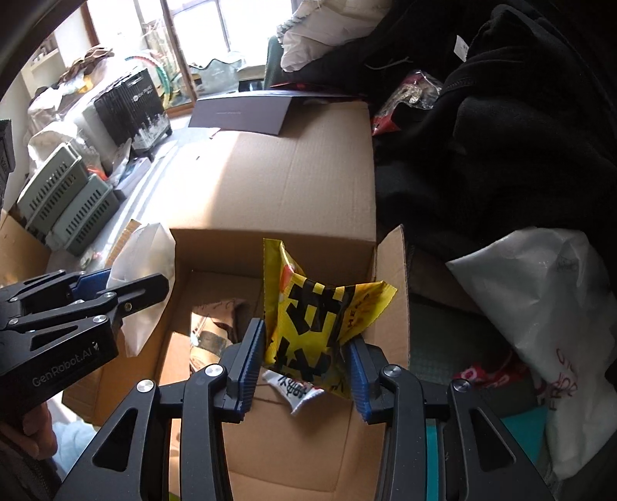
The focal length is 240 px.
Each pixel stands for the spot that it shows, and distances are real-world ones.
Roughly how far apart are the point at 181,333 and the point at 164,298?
14.3 centimetres

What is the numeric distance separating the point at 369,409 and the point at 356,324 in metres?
0.037

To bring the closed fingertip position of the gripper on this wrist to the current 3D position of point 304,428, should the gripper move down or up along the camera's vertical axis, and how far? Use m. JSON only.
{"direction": "down", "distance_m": 0.123}

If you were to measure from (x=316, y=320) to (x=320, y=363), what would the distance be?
0.067ft

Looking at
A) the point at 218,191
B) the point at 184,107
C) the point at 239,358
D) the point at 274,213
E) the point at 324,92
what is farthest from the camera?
the point at 184,107

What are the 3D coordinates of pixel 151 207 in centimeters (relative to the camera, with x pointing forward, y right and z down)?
(99.6, -77.2, -27.8)

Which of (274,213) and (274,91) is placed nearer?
(274,213)

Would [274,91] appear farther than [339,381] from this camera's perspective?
Yes

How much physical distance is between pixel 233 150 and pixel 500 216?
11.42 inches

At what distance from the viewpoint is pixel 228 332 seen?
223mm

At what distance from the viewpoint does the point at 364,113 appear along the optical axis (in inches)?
10.84

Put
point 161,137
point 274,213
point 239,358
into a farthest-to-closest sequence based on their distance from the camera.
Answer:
1. point 161,137
2. point 274,213
3. point 239,358

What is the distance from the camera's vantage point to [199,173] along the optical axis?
10.08 inches

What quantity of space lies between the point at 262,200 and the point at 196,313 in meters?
0.140

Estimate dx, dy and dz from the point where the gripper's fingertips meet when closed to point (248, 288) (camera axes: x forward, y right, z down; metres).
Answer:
(0.143, -0.066, -0.007)

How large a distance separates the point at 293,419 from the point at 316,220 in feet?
0.624

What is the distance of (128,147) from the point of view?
1.089 m

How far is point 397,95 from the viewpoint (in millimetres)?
215

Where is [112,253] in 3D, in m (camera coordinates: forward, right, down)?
(0.180, -0.192, -0.009)

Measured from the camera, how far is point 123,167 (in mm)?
1081

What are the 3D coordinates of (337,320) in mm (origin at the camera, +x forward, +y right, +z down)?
(91, 13, 23)

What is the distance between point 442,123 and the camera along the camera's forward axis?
0.473ft

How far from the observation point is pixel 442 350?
0.217m

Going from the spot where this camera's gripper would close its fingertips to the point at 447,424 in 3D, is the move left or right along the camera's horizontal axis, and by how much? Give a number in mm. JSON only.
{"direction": "right", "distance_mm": 44}

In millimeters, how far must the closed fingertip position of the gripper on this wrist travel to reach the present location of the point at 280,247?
49

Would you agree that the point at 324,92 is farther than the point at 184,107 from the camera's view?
No

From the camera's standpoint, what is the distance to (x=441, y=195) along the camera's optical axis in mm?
184
